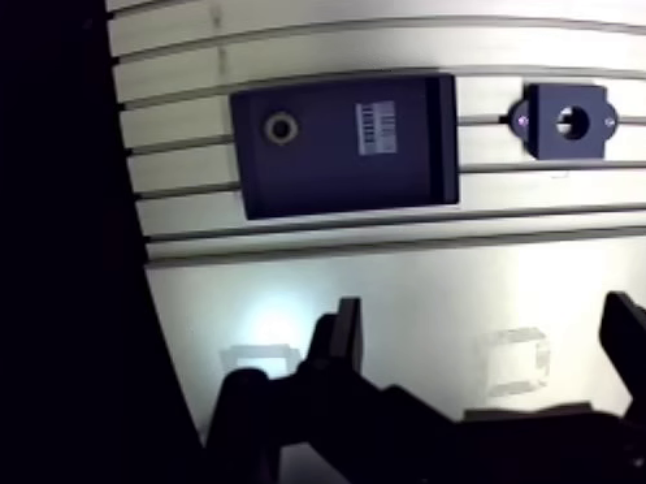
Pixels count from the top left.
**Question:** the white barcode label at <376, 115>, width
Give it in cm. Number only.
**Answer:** 3.6

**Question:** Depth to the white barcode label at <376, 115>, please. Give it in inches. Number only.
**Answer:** 18.4

